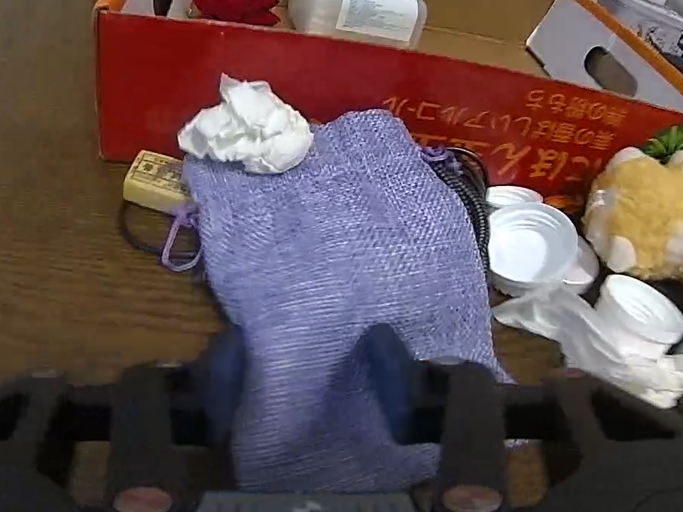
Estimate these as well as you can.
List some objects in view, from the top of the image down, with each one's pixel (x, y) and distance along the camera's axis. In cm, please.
crumpled white tissue: [252, 127], 19.1 cm
purple cloth: [361, 233], 17.9 cm

